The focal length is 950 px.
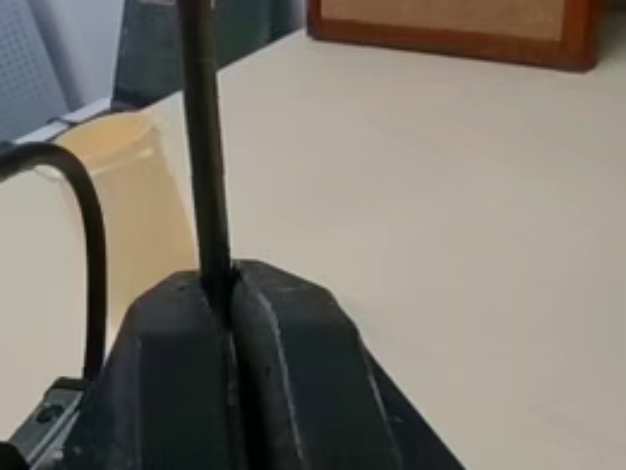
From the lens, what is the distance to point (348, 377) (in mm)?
74

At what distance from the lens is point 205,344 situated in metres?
0.077

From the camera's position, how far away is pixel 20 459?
0.526 ft

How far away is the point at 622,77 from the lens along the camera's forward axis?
63.6 centimetres

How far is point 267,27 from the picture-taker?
100.2 cm

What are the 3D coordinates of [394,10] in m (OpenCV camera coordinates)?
(0.061, -0.175, 0.760)

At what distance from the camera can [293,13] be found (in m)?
1.007

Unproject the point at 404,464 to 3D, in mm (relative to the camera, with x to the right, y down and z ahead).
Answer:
(6, 16, 69)

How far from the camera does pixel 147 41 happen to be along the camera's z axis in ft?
3.828

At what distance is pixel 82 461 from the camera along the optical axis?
0.066 m

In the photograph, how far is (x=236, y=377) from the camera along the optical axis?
8.0cm
